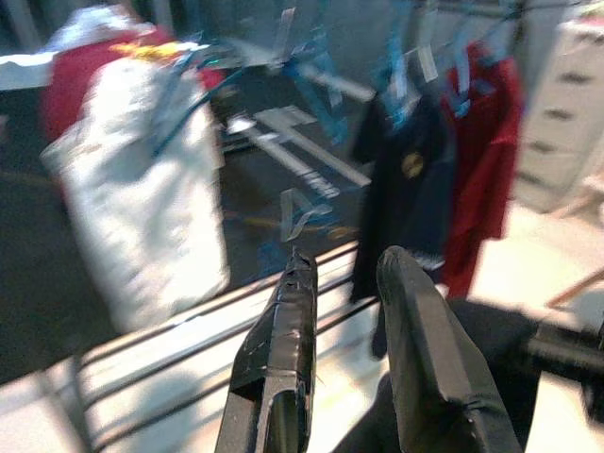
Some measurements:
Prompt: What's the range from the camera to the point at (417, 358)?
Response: 68 millimeters

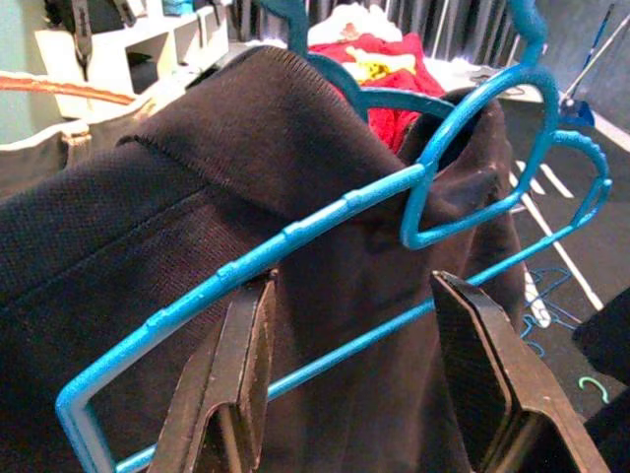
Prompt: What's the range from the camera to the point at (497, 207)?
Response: 154 millimeters

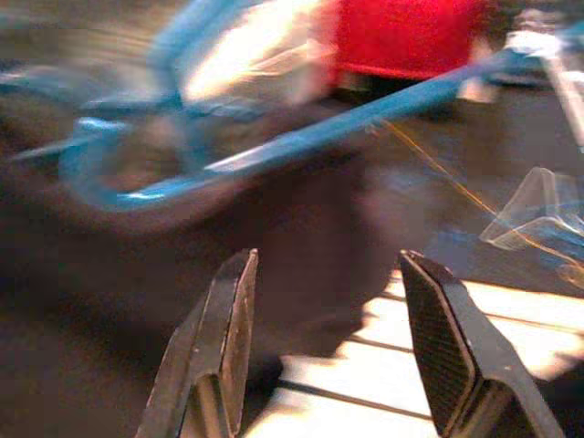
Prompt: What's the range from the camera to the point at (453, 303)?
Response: 79 millimeters

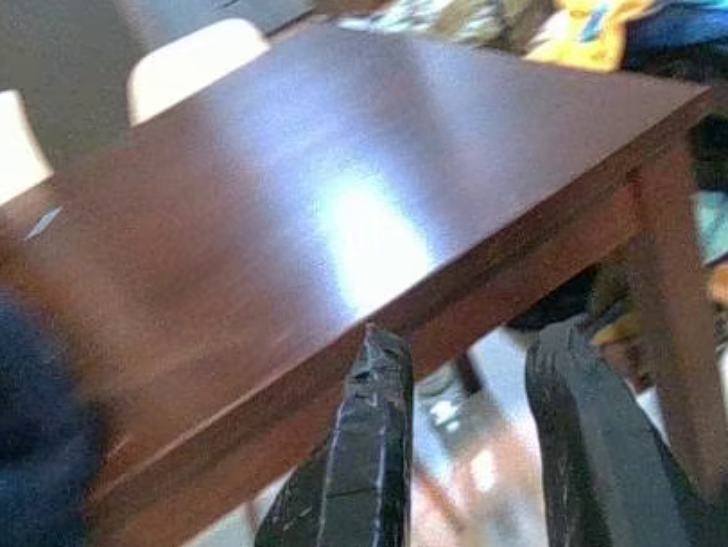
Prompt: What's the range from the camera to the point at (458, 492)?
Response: 1123 millimeters

